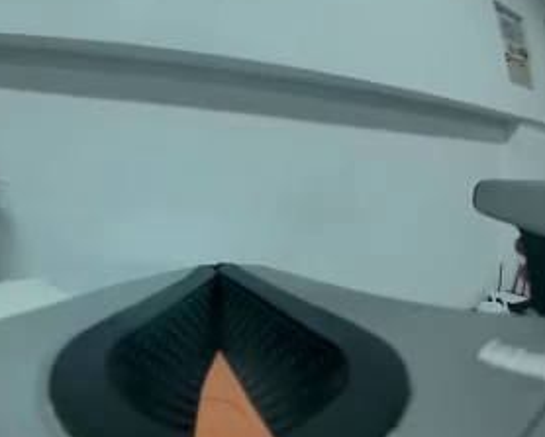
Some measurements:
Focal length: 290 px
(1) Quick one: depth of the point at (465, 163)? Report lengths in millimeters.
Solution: Approx. 1607 millimeters
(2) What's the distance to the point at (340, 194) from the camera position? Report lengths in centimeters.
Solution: Approx. 127.6 centimeters
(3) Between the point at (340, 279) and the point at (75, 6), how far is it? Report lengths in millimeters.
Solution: Approx. 1467 millimeters
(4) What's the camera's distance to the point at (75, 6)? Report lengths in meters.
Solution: Approx. 0.613 meters
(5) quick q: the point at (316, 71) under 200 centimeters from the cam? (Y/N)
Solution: Y
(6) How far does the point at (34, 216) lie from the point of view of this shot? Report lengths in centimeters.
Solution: Approx. 82.6 centimeters
